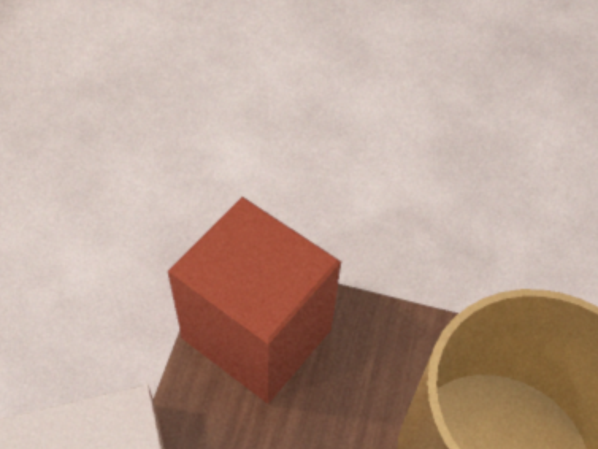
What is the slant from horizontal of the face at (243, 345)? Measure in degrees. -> Roughly 90 degrees.
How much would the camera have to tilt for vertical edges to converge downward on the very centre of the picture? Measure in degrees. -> Roughly 34 degrees.
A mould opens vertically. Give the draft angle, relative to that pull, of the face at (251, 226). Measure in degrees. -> Roughly 90 degrees.
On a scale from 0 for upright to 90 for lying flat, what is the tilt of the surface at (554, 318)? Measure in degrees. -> Roughly 0 degrees.
